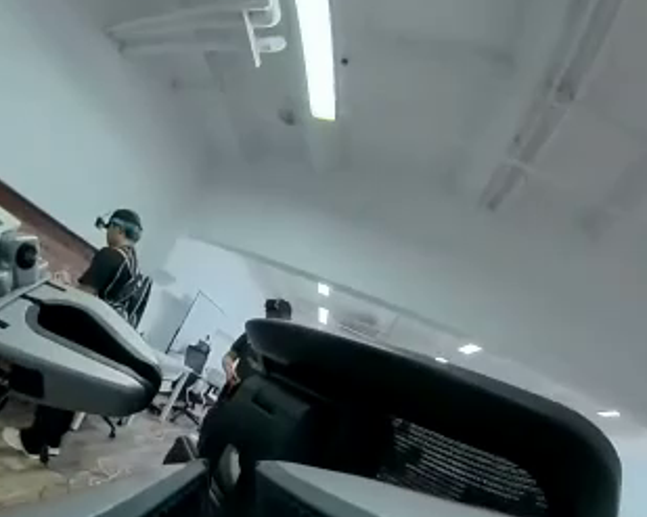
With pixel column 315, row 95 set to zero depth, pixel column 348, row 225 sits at 1.4 meters.
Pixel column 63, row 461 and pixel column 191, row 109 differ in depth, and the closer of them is pixel column 63, row 461.
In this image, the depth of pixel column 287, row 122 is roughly 3.9 meters.
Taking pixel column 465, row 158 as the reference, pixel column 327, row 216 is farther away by 0.6 meters.
